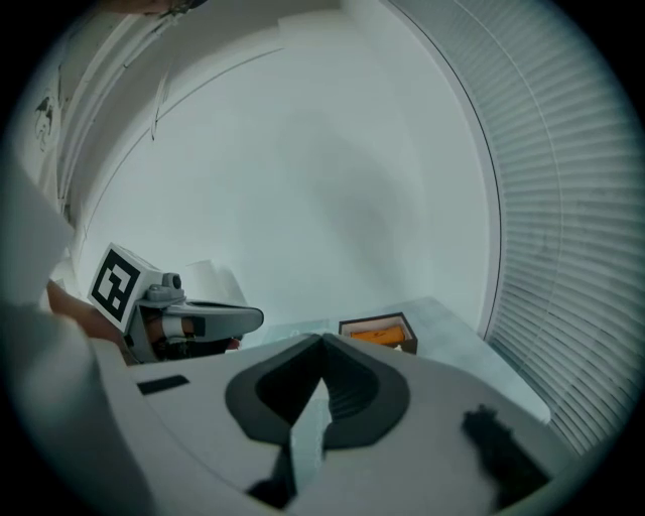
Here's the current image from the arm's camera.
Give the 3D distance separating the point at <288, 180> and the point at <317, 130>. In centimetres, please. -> 24.1 cm
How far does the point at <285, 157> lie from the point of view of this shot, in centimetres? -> 52.8 cm
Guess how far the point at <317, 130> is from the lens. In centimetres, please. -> 50.4 cm
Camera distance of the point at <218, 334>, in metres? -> 0.126 m
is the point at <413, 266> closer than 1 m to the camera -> Yes
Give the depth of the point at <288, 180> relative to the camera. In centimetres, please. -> 54.4 cm
